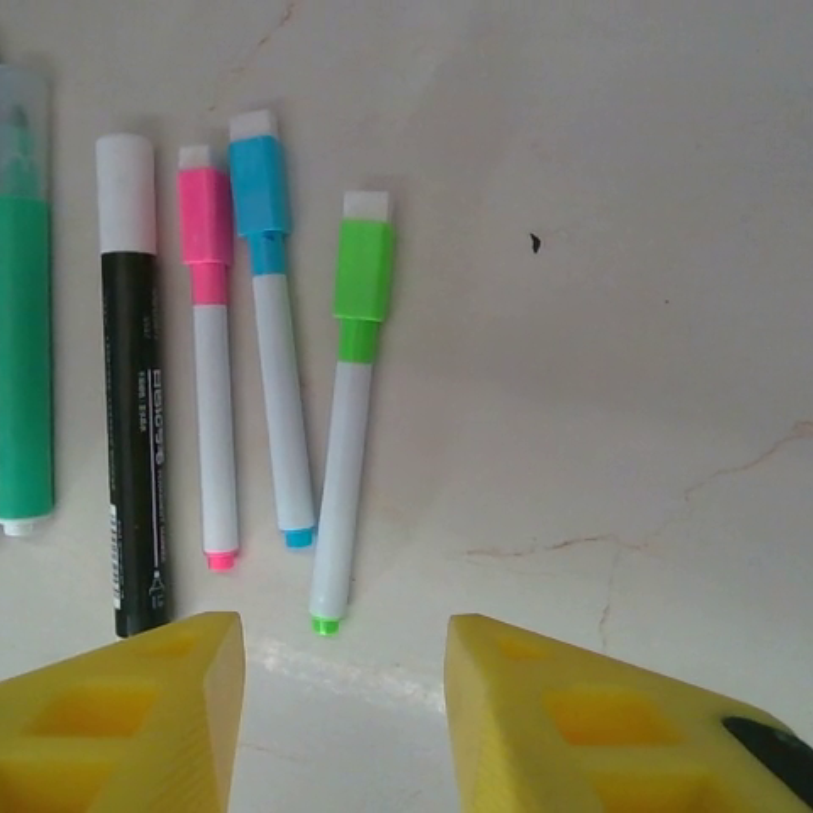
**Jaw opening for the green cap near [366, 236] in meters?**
0.013 metres.

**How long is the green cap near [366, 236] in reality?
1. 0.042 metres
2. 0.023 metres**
1.

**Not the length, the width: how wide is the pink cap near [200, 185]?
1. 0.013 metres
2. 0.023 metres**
1.

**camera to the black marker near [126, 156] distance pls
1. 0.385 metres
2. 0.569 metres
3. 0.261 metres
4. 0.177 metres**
4.

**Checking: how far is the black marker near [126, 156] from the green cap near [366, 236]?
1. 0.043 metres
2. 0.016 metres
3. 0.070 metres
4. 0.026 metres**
3.

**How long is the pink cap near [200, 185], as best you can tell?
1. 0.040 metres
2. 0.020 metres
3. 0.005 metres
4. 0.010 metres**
1.

